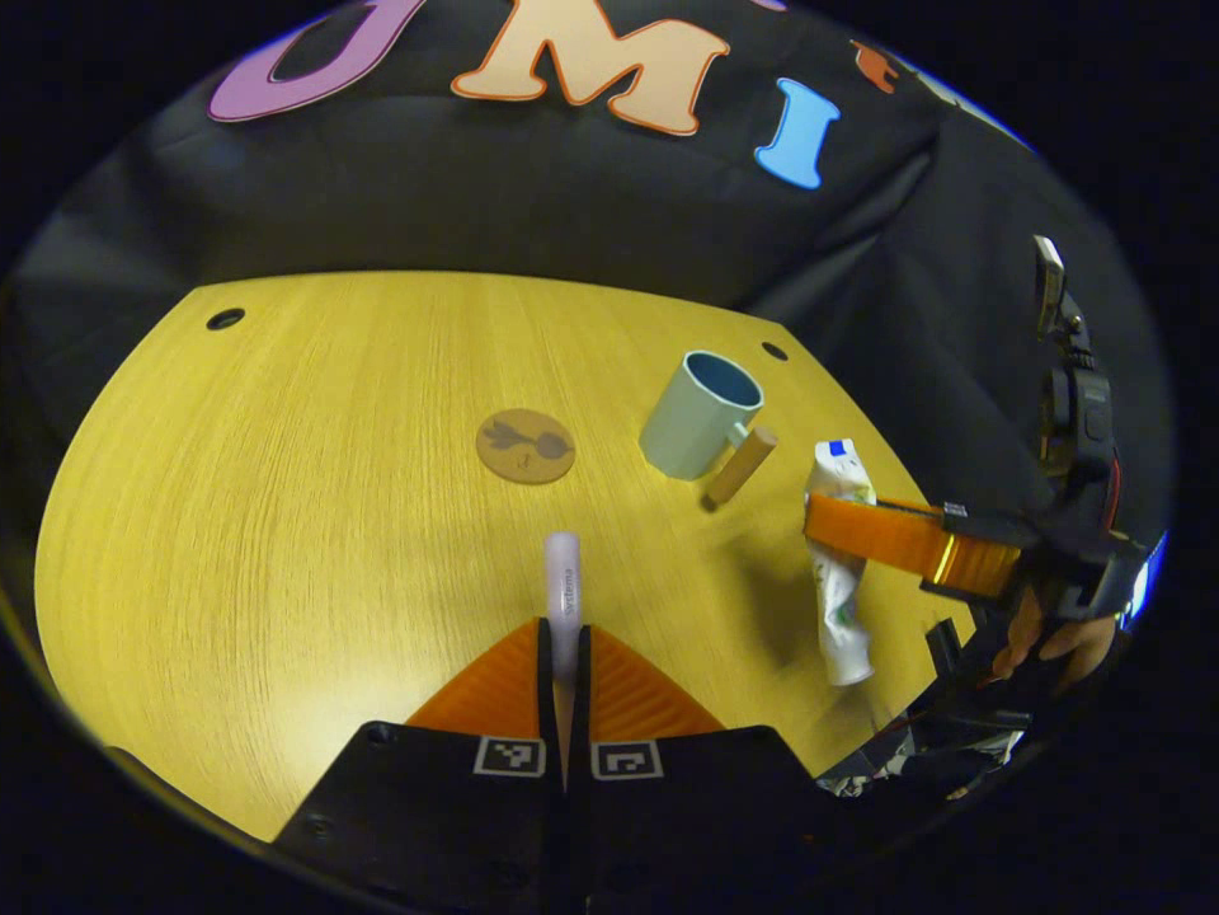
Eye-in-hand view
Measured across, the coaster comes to 0.074 m.
